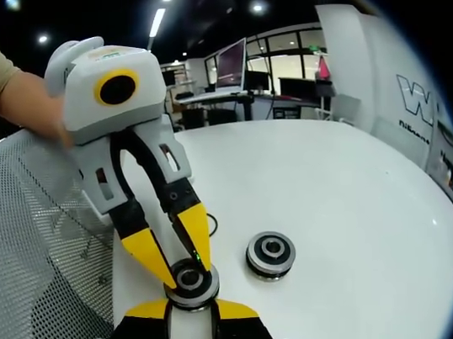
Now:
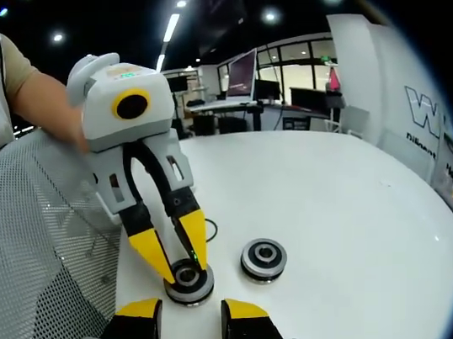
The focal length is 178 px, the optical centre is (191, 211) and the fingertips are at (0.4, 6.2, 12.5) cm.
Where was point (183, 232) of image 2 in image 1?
[182, 230]
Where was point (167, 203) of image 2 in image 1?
[163, 198]
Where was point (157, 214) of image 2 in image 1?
[152, 211]
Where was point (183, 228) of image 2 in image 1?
[182, 225]
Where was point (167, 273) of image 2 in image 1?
[167, 277]
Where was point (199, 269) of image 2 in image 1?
[203, 270]
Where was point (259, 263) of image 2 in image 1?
[267, 259]
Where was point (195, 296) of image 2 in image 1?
[200, 300]
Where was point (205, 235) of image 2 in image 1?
[207, 232]
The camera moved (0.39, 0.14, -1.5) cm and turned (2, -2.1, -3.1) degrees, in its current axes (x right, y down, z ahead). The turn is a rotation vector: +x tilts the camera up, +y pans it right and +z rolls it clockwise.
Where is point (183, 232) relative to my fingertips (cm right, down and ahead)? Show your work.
Match in image 1: (182, 230)
Lens distortion: small
Without the rotation = (182, 230) rotated by (-2, 2.1, 3.1) degrees = (187, 236)
Disparity in x = 187 − 183 = 4 px, too small to triangulate
Depth ≈ 14.3 cm
Right of the camera = (x − centre x) × depth ÷ focal length = (183 − 191) × 14.3 ÷ 178 = -0.6 cm
Down from the camera = (y − centre y) × depth ÷ focal length = (232 − 211) × 14.3 ÷ 178 = 1.7 cm
From the fingertips = (right, down, depth) − fingertips = (-0.6, 1.7, 14.3) − (0.4, 6.2, 12.5) = (-1.0, -4.5, 1.8) cm
Would the fingertips close on that exact spot? no
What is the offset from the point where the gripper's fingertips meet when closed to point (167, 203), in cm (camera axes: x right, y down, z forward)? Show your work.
Match in image 1: (163, 198)
Lens distortion: small
Without the rotation = (163, 198) rotated by (-2, 2.1, 3.1) degrees = (170, 203)
Disparity in x = 170 − 167 = 3 px, too small to triangulate
Depth ≈ 14.3 cm
Right of the camera = (x − centre x) × depth ÷ focal length = (167 − 191) × 14.3 ÷ 178 = -1.9 cm
Down from the camera = (y − centre y) × depth ÷ focal length = (203 − 211) × 14.3 ÷ 178 = -0.6 cm
From the fingertips = (right, down, depth) − fingertips = (-1.9, -0.6, 14.3) − (0.4, 6.2, 12.5) = (-2.3, -6.8, 1.8) cm
Would the fingertips close on that exact spot? no
